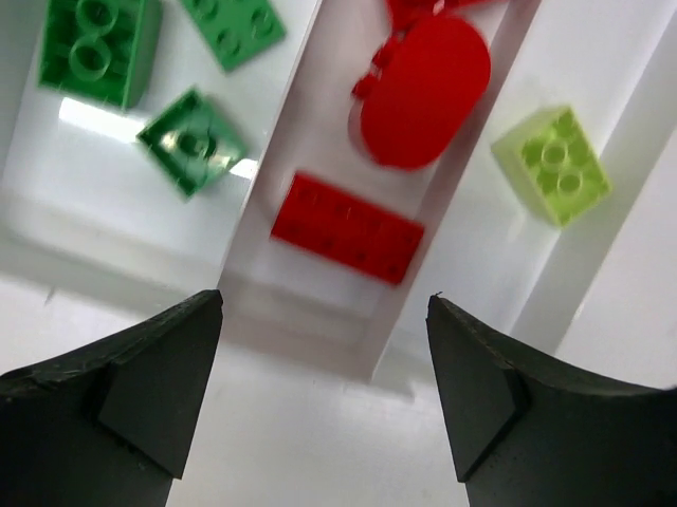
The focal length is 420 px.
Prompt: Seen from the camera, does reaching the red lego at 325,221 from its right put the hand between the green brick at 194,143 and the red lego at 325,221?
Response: No

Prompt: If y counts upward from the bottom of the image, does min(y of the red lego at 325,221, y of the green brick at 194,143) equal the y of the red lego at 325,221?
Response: Yes

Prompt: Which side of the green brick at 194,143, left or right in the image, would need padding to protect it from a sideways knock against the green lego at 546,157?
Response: Right

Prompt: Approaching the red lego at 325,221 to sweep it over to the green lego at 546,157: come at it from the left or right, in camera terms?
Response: Left

